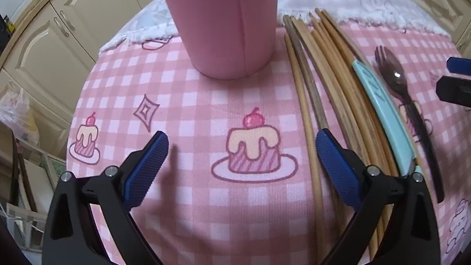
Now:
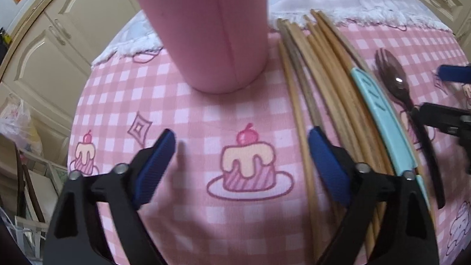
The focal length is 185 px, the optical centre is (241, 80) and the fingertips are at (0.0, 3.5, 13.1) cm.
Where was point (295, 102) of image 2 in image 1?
[300, 90]
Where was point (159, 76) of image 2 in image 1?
[169, 62]
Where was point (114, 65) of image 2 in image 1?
[123, 52]
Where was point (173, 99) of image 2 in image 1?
[182, 83]
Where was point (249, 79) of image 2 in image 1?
[256, 67]
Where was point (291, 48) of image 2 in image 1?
[296, 42]
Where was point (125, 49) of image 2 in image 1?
[135, 37]
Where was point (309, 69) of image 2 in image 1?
[312, 61]
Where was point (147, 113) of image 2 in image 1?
[155, 96]
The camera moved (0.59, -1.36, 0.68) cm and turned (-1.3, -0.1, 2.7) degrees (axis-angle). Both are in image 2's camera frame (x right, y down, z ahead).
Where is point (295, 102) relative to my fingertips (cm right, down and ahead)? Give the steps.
Same point in image 1: (300, 90)
Lens distortion: small
Without the rotation = (300, 90) rotated by (1.3, 0.1, -2.7) degrees = (301, 83)
Shift in y = 83 − 102 = -19 px
Pixels from centre = 83 − 80 = 3 px
Depth = (focal length × move down − pixels from centre × move ahead) ÷ shift = (185 × (-1.36) − 3 × 0.68) ÷ (-19) = (-251.6 − 2.04) ÷ (-19) = -253.64 ÷ (-19) = 13.3 cm
Right of the camera = (x − centre x) × depth ÷ focal length = (295 − 241) × 13.3 ÷ 185 = 3.9 cm
Down from the camera = (y − centre y) × depth ÷ focal length = (102 − 80) × 13.3 ÷ 185 = 1.6 cm
From the fingertips = (right, down, depth) − fingertips = (3.9, 1.6, 13.3) − (0.0, 3.5, 13.1) = (3.9, -1.9, 0.2) cm
Between the fingers? maybe
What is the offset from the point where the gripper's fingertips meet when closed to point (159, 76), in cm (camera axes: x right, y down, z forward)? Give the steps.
Same point in image 1: (169, 62)
Lens distortion: small
Without the rotation = (169, 62) rotated by (1.3, 0.1, -2.7) degrees = (168, 61)
Shift in y = 61 − 76 = -15 px
Pixels from centre = 61 − 80 = -19 px
Depth = (focal length × move down − pixels from centre × move ahead) ÷ shift = (185 × (-1.36) − (-19) × 0.68) ÷ (-15) = (-251.6 − (-12.92)) ÷ (-15) = -238.68 ÷ (-15) = 15.9 cm
Right of the camera ≈ -7.5 cm
Down from the camera ≈ -0.4 cm
From the fingertips = (right, down, depth) − fingertips = (-7.5, -0.4, 15.9) − (0.0, 3.5, 13.1) = (-7.5, -3.9, 2.8) cm
Between the fingers? no
